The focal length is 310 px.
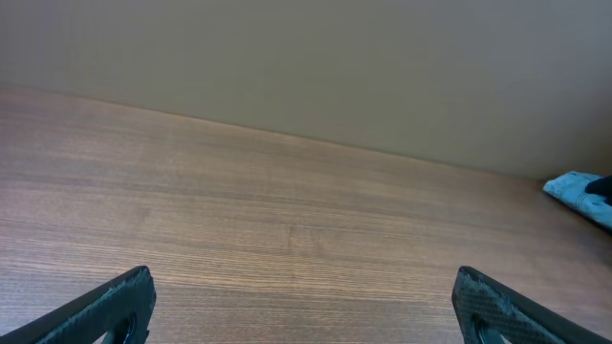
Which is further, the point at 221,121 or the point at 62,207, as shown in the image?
the point at 221,121

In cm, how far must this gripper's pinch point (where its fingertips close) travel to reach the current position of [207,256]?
24.9

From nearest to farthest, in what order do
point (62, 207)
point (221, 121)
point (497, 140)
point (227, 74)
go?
1. point (62, 207)
2. point (227, 74)
3. point (221, 121)
4. point (497, 140)

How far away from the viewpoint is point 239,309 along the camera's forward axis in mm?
276

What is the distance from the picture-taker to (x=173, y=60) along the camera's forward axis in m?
0.530

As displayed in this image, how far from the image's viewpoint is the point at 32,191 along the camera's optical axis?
0.331m

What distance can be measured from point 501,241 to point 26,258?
0.595m

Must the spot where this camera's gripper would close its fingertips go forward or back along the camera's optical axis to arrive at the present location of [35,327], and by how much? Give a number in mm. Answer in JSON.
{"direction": "back", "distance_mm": 36}

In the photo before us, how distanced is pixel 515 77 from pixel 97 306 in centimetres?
75.3

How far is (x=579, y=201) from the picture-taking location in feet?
2.150

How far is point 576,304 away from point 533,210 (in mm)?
265

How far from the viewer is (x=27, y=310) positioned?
0.230 meters

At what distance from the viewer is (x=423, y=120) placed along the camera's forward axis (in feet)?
2.130

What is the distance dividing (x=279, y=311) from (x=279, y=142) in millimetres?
362

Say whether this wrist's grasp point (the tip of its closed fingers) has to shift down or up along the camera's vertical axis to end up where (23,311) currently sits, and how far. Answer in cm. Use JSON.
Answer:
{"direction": "down", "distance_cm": 7.0}

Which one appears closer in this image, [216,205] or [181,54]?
[216,205]

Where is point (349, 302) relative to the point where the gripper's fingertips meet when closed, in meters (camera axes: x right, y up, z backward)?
(0.044, -0.097, -0.217)

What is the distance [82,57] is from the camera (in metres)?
0.511

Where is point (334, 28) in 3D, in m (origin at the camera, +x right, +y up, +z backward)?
(0.047, 0.247, -0.528)

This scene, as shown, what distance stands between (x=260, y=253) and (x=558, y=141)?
0.765m

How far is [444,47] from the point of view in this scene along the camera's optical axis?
56.6cm

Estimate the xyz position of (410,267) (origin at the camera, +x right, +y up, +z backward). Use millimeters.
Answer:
(128, -116, -382)

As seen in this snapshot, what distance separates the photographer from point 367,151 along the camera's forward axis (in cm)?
66.7

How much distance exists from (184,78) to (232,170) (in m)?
0.211

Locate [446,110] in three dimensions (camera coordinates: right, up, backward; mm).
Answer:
(290, 130, -642)

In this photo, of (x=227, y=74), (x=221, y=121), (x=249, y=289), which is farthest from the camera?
(x=221, y=121)

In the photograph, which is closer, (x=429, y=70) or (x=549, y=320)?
(x=549, y=320)
